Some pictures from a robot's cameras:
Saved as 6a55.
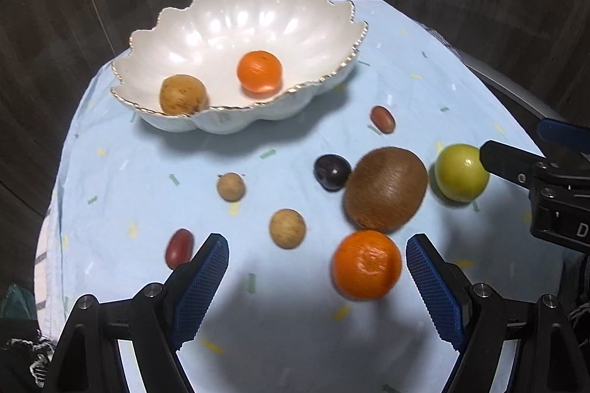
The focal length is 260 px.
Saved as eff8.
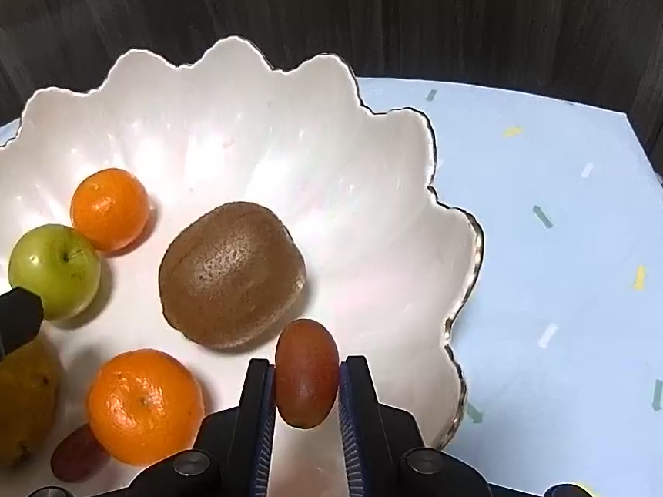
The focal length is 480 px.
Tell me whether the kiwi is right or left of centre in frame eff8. Left
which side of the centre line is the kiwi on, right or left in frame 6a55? Right
